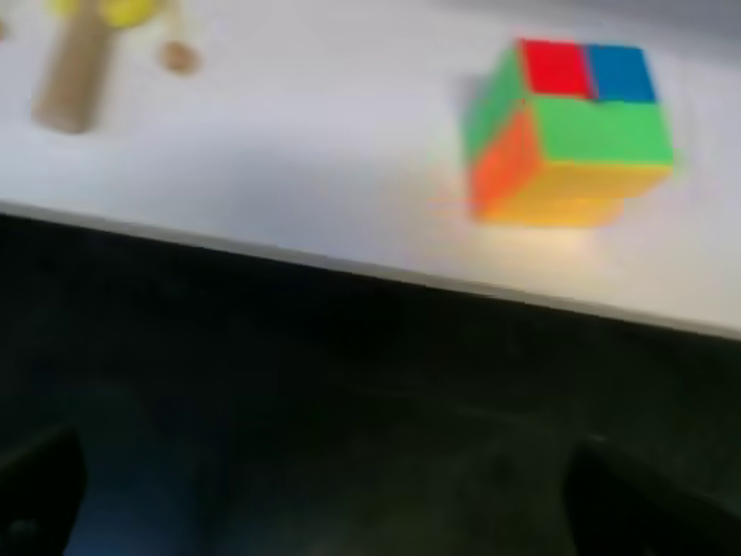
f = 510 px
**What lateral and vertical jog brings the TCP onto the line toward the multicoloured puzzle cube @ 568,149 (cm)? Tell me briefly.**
About 7.3 cm right and 3.7 cm up.

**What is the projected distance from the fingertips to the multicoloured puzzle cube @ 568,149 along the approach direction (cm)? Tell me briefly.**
About 8.3 cm.

